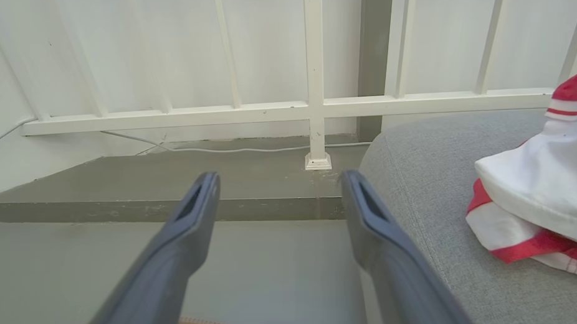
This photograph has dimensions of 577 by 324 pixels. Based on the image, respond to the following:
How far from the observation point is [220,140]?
1026mm

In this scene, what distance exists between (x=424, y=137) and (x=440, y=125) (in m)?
0.036

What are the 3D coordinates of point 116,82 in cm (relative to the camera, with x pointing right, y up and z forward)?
(-56.5, 26.3, 96.3)

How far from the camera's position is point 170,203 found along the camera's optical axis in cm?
76.2

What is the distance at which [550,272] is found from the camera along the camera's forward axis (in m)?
0.230

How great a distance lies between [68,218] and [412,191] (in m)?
0.892

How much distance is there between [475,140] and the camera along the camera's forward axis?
385mm

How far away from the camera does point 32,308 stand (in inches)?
23.72

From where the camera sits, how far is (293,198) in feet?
2.410

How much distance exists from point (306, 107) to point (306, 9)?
0.219 metres

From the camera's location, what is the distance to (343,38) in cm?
89.5

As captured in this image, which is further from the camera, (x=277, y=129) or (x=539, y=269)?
(x=277, y=129)

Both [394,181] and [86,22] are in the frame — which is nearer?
[394,181]

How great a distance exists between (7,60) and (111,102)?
1.014 feet

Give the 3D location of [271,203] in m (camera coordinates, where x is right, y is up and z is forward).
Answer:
(-0.042, -0.102, 0.744)

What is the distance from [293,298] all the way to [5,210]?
0.860 metres

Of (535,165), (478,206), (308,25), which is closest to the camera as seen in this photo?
(535,165)

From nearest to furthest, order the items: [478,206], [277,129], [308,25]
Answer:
[478,206], [308,25], [277,129]

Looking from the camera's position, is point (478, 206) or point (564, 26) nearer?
point (478, 206)

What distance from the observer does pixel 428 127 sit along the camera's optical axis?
0.443 meters

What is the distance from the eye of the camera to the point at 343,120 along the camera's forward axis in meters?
1.006

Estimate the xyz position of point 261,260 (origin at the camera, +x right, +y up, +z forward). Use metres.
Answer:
(-0.060, -0.218, 0.675)

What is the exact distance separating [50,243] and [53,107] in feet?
1.279
